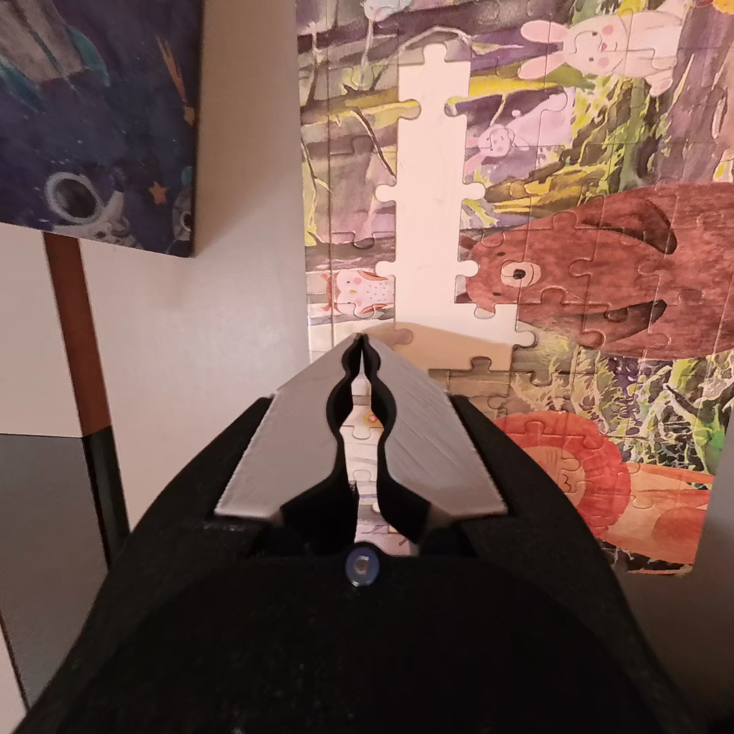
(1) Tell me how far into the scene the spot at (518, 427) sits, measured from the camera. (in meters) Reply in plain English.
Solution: The distance between the lens and the spot at (518, 427) is 0.166 m.
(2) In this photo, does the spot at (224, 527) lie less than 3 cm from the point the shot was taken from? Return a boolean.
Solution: False
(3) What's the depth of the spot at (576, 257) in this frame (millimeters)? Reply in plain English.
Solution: Measured from the camera, the spot at (576, 257) is 146 mm away.
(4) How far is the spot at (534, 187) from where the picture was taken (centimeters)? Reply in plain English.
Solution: Seen from the camera, the spot at (534, 187) lies at a depth of 14.1 cm.
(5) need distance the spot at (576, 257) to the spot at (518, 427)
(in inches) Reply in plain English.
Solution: From the spot at (576, 257) to the spot at (518, 427) it is 3.5 in.
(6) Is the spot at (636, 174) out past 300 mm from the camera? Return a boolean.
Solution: False
